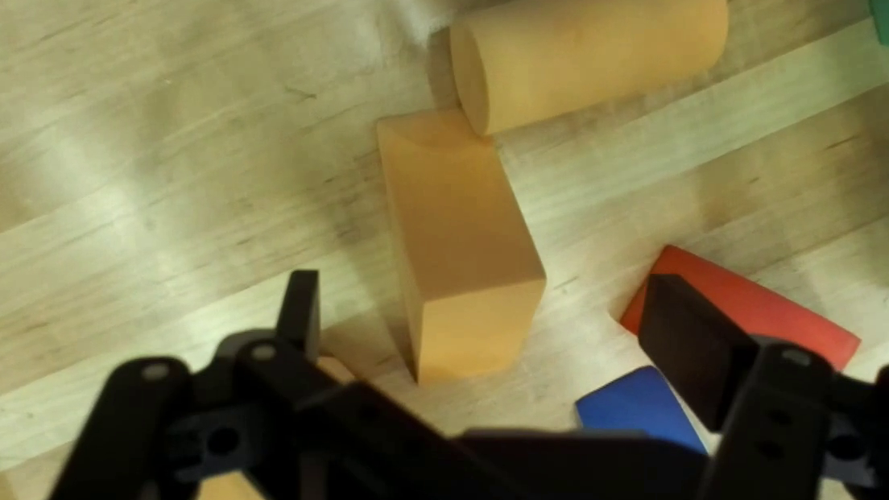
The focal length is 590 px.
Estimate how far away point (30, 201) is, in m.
0.199
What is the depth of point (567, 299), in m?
0.228
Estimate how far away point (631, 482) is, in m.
0.085
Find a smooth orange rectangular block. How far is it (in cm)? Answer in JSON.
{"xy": [472, 274], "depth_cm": 17.1}
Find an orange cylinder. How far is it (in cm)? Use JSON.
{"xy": [586, 44], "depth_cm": 17.0}
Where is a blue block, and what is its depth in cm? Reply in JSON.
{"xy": [633, 404], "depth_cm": 23.0}
